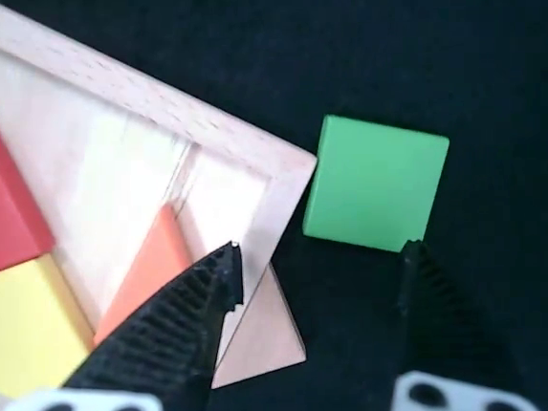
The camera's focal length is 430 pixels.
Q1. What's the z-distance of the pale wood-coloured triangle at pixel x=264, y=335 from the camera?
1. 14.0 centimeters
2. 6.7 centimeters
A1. 1

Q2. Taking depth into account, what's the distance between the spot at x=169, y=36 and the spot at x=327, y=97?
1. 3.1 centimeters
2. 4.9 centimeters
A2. 2

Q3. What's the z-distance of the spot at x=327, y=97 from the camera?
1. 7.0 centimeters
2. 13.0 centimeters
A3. 2

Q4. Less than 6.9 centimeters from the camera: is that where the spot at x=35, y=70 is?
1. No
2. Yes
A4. 1

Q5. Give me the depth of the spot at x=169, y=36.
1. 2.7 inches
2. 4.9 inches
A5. 2

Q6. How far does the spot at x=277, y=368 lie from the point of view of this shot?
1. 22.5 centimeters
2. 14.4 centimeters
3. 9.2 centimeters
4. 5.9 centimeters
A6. 2

